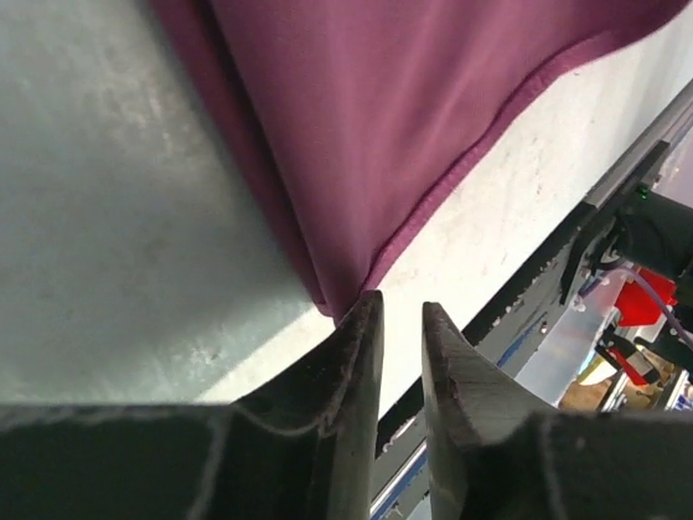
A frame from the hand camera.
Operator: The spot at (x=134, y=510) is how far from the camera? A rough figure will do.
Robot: Approx. 32 mm.
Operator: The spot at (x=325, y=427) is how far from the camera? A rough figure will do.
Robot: Approx. 63 mm.
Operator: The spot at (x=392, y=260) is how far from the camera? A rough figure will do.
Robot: Approx. 162 mm.
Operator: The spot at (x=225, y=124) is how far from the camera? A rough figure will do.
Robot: Approx. 96 mm.
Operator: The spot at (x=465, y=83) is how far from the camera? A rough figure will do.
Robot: Approx. 148 mm.
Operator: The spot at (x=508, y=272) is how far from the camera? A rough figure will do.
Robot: Approx. 286 mm.
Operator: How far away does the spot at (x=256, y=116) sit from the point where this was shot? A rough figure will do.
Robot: Approx. 100 mm.
